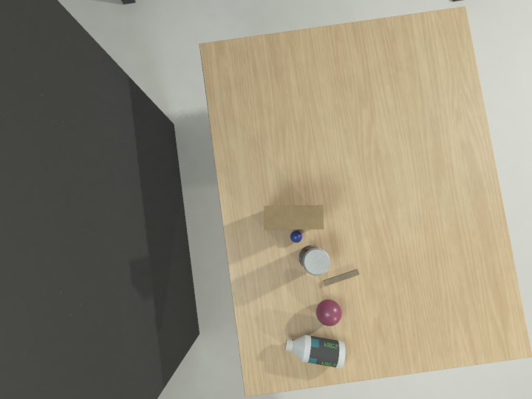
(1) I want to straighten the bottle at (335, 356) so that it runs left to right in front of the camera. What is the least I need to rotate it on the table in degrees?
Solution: 9°
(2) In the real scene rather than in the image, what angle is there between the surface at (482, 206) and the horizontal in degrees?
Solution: 0°
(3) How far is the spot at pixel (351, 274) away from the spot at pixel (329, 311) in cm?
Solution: 12.2 cm
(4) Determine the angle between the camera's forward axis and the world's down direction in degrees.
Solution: 4°
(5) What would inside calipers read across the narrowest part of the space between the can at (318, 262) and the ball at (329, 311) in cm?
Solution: 7.8 cm
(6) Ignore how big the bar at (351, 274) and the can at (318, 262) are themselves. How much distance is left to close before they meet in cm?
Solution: 3.6 cm
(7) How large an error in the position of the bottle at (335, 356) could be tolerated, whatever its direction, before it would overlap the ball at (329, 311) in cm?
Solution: 3.4 cm
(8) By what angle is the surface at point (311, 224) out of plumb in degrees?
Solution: 90°
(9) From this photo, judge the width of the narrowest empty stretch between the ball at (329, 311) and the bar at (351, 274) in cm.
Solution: 3.4 cm
